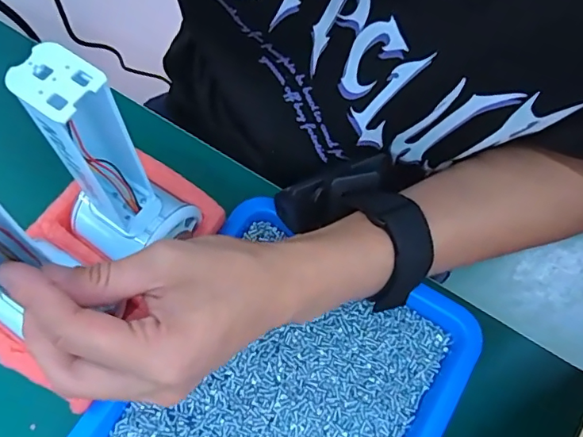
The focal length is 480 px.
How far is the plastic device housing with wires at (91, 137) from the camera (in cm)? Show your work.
Endpoints: (37, 44), (171, 238)
True size ≈ 11.0 cm
Size in pixels = √((171 − 37)² + (238 − 44)²) = 236 px
Depth = focal length × true size ÷ size in pixels = 480 × 11.0 ÷ 236 = 22.4 cm
